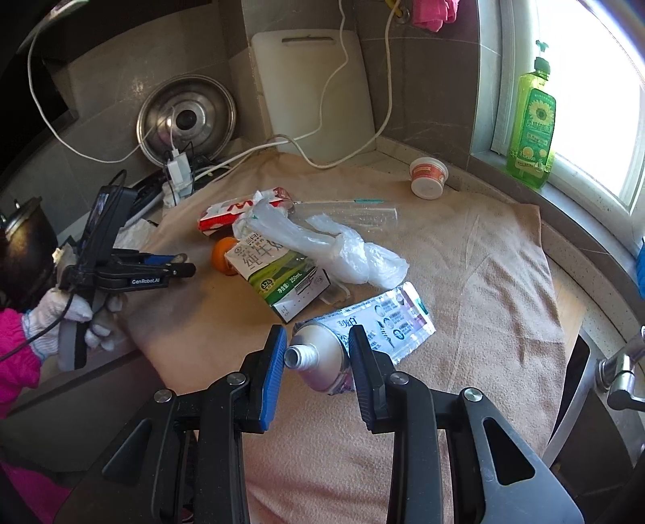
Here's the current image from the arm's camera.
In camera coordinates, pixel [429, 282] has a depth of 26.1 centimetres.
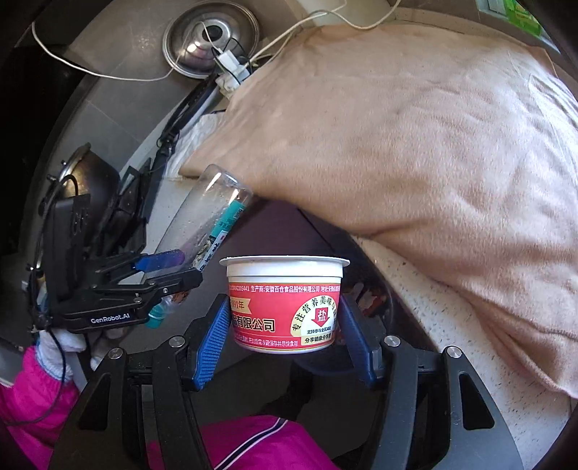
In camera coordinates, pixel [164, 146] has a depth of 44.4 centimetres.
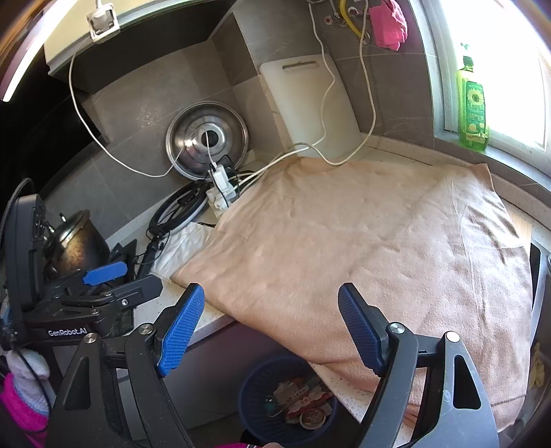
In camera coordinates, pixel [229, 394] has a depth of 51.6 centimetres.
